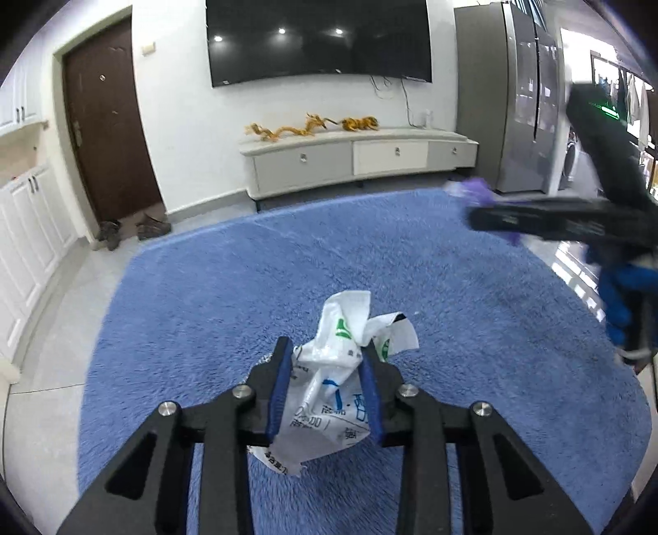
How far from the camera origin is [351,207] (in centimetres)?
41.7

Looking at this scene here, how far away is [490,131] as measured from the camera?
4.764 ft

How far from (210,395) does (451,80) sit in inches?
98.60

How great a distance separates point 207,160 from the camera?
1.365 metres

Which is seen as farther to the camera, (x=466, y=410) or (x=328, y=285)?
(x=328, y=285)

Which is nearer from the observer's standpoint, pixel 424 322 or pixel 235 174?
pixel 424 322

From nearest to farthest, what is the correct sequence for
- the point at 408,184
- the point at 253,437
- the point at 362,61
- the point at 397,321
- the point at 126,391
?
the point at 253,437, the point at 397,321, the point at 126,391, the point at 362,61, the point at 408,184

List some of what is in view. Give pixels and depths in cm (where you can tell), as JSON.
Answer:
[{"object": "crumpled white plastic wrapper", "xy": [329, 408], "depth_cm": 10.9}, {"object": "low TV cabinet", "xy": [358, 161], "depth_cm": 144.2}, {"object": "purple wrapper", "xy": [477, 192]}, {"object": "tall grey fridge", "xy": [506, 99], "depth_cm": 115.2}, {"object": "blue rug", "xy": [247, 296], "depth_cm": 26.8}]

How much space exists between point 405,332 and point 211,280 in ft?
0.791

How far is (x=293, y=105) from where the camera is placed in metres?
1.323

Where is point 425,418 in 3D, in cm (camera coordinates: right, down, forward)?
(3.1, 4.4, 6.6)

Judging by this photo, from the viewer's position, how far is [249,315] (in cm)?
24.8

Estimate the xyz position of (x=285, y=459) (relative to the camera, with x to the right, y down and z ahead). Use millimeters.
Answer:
(-20, 92, 102)

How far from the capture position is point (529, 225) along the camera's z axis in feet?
0.382

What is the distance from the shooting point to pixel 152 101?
96.8cm

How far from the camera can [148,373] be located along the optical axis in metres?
0.191
